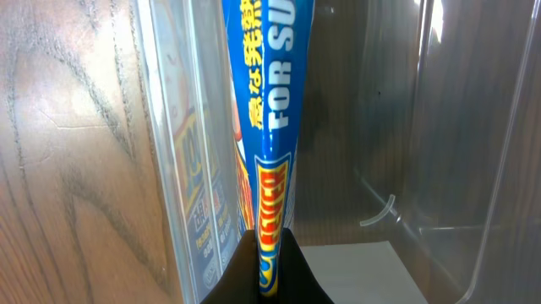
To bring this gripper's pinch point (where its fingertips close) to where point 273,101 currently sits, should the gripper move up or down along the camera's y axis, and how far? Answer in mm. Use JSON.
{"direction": "up", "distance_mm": 45}

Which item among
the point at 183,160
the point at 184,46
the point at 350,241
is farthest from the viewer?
the point at 350,241

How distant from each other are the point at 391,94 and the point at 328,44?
49 millimetres

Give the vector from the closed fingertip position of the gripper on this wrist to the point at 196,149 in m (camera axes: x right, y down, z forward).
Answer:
(-0.045, -0.035, 0.079)

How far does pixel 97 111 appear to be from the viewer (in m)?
0.170

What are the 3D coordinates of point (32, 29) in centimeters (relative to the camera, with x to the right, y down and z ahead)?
(-13.6, -7.0, 15.7)

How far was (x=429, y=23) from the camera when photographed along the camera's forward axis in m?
0.155

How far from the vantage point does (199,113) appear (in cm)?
16.7

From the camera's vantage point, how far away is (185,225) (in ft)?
0.630

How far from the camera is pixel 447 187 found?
18.5 centimetres

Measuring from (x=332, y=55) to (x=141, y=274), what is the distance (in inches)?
8.08

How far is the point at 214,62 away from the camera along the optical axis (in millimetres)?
158

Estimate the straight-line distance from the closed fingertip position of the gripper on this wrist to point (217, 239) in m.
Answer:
0.109

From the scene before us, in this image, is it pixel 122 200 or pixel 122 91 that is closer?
pixel 122 91

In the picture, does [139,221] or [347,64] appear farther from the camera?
[139,221]

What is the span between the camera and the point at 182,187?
0.183 m

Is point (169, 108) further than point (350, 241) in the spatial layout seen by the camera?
No

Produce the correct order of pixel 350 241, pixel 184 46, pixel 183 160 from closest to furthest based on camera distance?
pixel 184 46 < pixel 183 160 < pixel 350 241

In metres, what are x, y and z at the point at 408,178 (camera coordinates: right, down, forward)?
(0.094, 0.019, 0.183)

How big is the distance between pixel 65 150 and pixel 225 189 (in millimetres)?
107

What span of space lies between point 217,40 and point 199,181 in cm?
8.8

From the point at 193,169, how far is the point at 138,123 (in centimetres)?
4.5

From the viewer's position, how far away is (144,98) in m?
0.168

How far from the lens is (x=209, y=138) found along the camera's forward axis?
0.172 m

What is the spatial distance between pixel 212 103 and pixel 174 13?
0.054 m

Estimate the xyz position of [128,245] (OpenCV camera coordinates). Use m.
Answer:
(-0.102, 0.069, 0.199)

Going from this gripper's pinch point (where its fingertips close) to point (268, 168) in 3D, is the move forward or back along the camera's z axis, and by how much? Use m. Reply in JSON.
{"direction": "back", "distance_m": 0.033}
